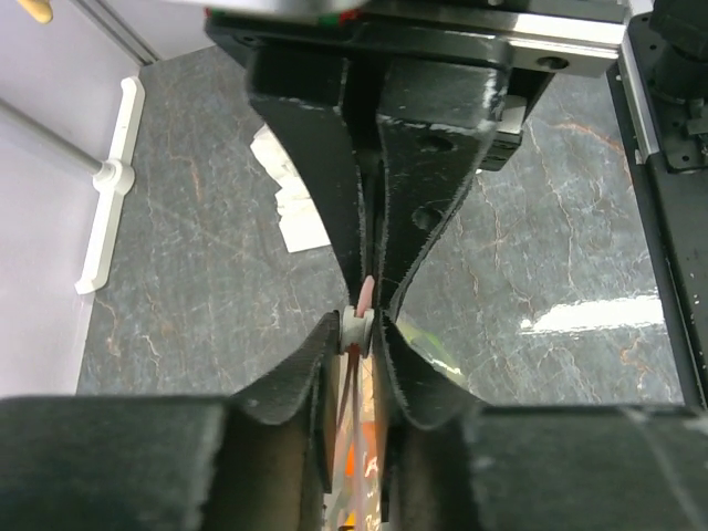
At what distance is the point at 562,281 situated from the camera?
1.416 ft

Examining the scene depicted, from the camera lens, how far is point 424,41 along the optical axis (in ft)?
0.25

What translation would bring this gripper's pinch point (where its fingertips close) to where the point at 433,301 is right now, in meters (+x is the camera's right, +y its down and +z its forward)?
(0.080, 0.018, 0.317)

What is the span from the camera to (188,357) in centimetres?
54.1

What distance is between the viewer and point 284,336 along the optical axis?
508 millimetres

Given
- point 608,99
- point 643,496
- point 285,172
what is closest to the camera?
point 643,496

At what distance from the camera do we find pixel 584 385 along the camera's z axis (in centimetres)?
39.8

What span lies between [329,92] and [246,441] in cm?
6.6

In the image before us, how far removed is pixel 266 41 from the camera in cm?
8.6

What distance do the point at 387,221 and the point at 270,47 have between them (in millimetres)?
54

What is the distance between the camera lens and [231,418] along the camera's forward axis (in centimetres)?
3.6

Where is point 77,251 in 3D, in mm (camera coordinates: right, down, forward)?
(-413, -22, 627)

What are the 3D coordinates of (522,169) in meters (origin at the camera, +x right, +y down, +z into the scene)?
(0.181, -0.108, 0.481)

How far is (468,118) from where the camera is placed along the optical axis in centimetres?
7.8

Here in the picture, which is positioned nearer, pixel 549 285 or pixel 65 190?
pixel 549 285

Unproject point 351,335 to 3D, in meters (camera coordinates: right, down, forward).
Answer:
(-0.003, 0.021, 0.133)

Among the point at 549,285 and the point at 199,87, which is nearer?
the point at 549,285

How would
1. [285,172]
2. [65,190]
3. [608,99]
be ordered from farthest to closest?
1. [65,190]
2. [285,172]
3. [608,99]

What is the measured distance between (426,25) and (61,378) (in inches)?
26.81

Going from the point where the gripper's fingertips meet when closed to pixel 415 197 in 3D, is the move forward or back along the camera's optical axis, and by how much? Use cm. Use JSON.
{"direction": "back", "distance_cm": 4.1}

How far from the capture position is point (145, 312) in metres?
0.58

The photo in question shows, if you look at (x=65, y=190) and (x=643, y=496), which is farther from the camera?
(x=65, y=190)

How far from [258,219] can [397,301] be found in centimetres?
45.2

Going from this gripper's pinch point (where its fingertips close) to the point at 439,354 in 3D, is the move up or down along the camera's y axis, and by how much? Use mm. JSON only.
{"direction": "down", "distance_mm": 71}

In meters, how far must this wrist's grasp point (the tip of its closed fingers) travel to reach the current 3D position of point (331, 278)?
0.36

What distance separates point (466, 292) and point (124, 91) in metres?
0.66

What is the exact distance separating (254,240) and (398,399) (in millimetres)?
512
